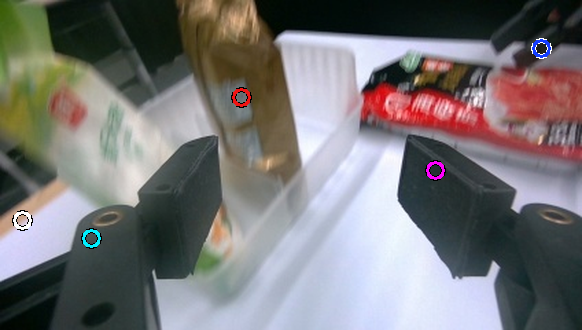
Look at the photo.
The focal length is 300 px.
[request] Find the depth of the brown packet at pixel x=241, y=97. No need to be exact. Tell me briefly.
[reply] From the viewpoint of this photo, the brown packet at pixel x=241, y=97 is 18 centimeters away.
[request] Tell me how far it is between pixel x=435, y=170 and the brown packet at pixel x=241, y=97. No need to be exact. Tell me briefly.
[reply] Pixel x=435, y=170 and the brown packet at pixel x=241, y=97 are 13 centimeters apart.
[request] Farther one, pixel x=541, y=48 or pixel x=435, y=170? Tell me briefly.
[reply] Of pixel x=541, y=48 and pixel x=435, y=170, the more distant from the viewpoint is pixel x=541, y=48.
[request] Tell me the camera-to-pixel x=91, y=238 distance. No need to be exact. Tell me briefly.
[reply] In camera coordinates, pixel x=91, y=238 has a depth of 6 centimeters.
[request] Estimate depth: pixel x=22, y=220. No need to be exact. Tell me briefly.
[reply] From where the picture was taken, pixel x=22, y=220 is about 33 centimeters away.
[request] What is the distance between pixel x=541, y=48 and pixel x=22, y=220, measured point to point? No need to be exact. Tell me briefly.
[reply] The 3D distance between pixel x=541, y=48 and pixel x=22, y=220 comes to 58 centimeters.
